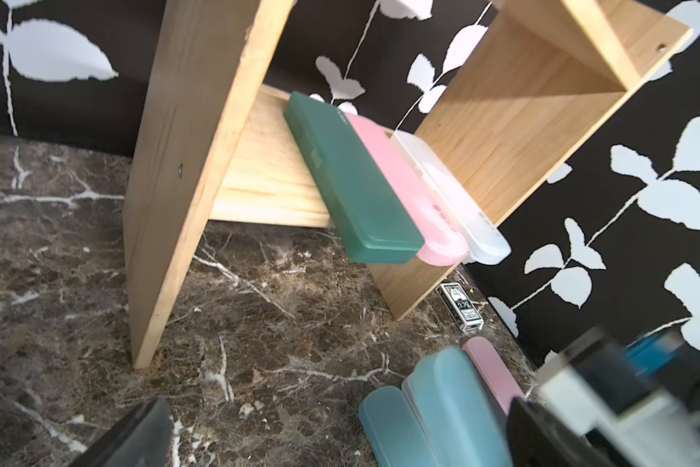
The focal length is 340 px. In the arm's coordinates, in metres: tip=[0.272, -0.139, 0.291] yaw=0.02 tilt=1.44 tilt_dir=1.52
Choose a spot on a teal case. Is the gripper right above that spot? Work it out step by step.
Teal case: at (377, 230)
Going straight down, the gripper lands: below the picture
Gap right in the picture ≈ 0.051 m
Gap up in the picture ≈ 0.162 m
Picture right, in the arm's axes = (cos(yaw), sin(yaw)) = (cos(0.02), sin(0.02)) = (1.000, 0.020)
Picture up, in the arm's axes = (-sin(yaw), cos(yaw)) = (-0.020, 1.000)
Move = gap right · picture right + gap up · picture up = 0.051 · (1.000, 0.020) + 0.162 · (-0.020, 1.000) = (0.048, 0.163) m
New position = tip + move = (0.272, -0.139) + (0.048, 0.163) = (0.320, 0.024) m
Length of the move = √(0.048² + 0.163²) = 0.170 m
Lined up (within 0.02 m)? 0.170 ≥ 0.02, so no
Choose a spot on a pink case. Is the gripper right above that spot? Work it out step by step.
Pink case: at (445, 249)
Going straight down, the gripper lands: below the picture
Gap right in the picture ≈ 0.134 m
Gap up in the picture ≈ 0.197 m
Picture right, in the arm's axes = (cos(yaw), sin(yaw)) = (cos(0.02), sin(0.02)) = (1.000, 0.020)
Picture up, in the arm's axes = (-sin(yaw), cos(yaw)) = (-0.020, 1.000)
Move = gap right · picture right + gap up · picture up = 0.134 · (1.000, 0.020) + 0.197 · (-0.020, 1.000) = (0.130, 0.200) m
New position = tip + move = (0.272, -0.139) + (0.130, 0.200) = (0.402, 0.061) m
Length of the move = √(0.130² + 0.200²) = 0.239 m
Lined up (within 0.02 m)? 0.239 ≥ 0.02, so no
